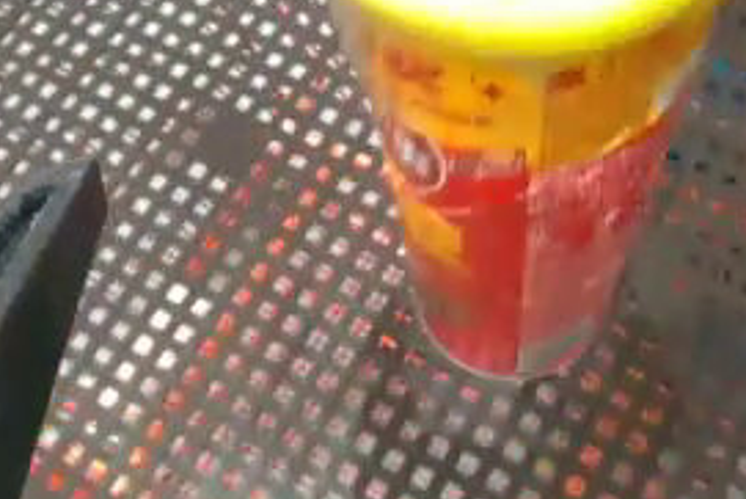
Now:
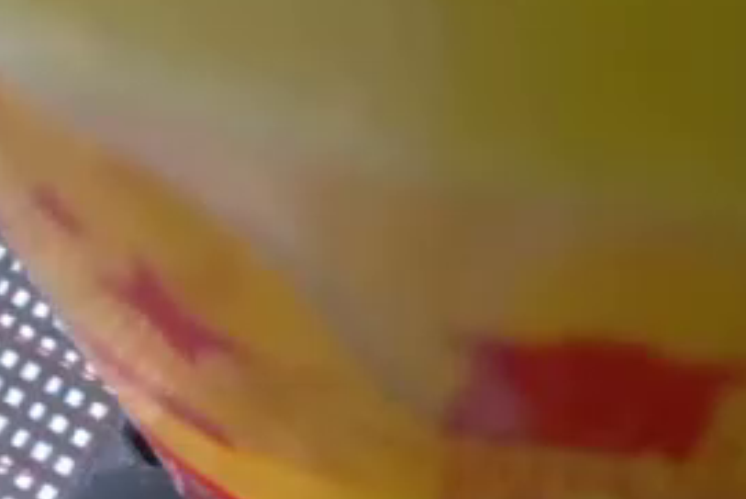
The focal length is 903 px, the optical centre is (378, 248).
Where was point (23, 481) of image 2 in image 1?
[82, 127]
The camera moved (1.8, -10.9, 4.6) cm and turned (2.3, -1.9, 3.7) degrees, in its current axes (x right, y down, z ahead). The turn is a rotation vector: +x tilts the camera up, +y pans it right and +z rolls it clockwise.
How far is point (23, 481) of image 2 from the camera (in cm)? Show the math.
In image 1: (82, 127)
Lens distortion: small
Corrected for the turn = (82, 127) rotated by (-2.3, 1.9, -3.7) degrees = (110, 183)
Shift in y = 183 - 481 = -298 px
Pixels from centre = 183 - 248 = -65 px
Depth = (focal length * move down - pixels from centre * move ahead) / shift = (903 * (-10.9) - (-65) * 4.6) / (-298) = (-9842.7 - (-299)) / (-298) = -9543.7 / (-298) = 32.0 cm
